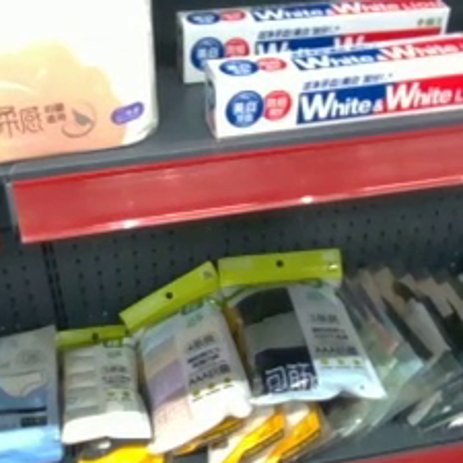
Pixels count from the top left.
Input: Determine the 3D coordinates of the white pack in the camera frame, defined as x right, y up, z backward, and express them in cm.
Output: (-9.3, -3.9, -84.6)
